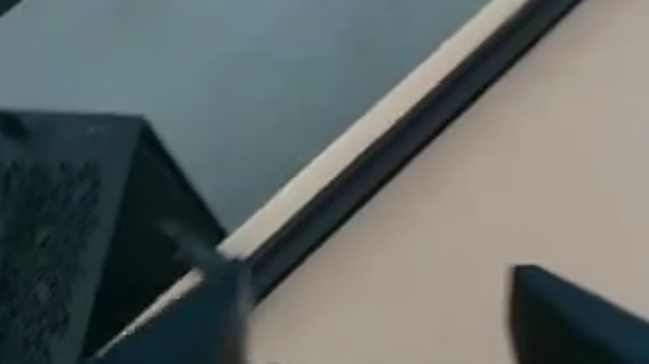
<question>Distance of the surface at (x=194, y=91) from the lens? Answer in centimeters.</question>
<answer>164.2 cm</answer>
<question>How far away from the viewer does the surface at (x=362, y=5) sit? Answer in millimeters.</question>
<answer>1673 mm</answer>
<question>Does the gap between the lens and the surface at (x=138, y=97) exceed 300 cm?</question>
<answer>no</answer>
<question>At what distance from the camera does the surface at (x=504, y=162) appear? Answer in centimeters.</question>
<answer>47.9 cm</answer>
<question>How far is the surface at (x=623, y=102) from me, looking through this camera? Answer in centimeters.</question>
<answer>48.3 cm</answer>
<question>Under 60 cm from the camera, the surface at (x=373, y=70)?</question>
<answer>no</answer>
